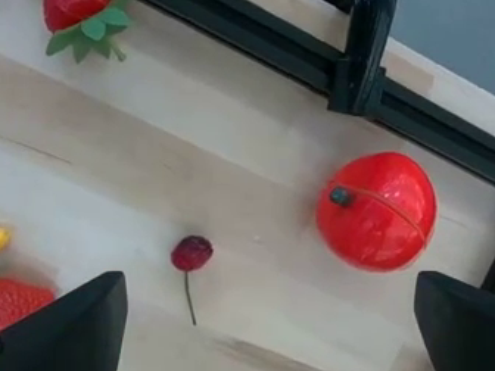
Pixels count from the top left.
(1) If someone named the wrong side of the cherry at pixel (192, 253) for the red round fruit at pixel (376, 211) from the camera's view, which side would a correction say: right or left?
1. right
2. left
Solution: 1
(2) Which is horizontally closer to the left edge of the image, the red round fruit at pixel (376, 211) or the cherry at pixel (192, 253)?
1. the cherry
2. the red round fruit
Solution: 1
